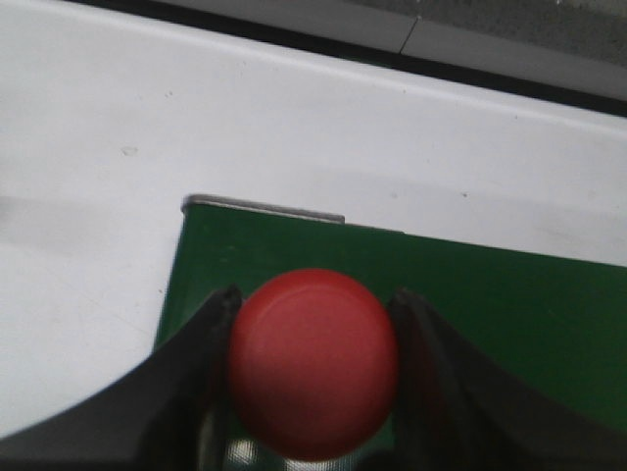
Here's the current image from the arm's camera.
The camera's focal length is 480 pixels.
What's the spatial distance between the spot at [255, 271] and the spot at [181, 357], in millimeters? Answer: About 138 mm.
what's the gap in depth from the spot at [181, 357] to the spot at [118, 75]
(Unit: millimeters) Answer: About 248 mm.
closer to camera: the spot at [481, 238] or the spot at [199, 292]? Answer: The spot at [199, 292].
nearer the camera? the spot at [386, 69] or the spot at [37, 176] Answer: The spot at [37, 176].
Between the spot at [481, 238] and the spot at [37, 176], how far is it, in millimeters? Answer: About 291 mm.
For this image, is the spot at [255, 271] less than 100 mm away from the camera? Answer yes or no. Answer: No.
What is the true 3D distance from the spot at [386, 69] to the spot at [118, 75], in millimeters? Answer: About 202 mm.
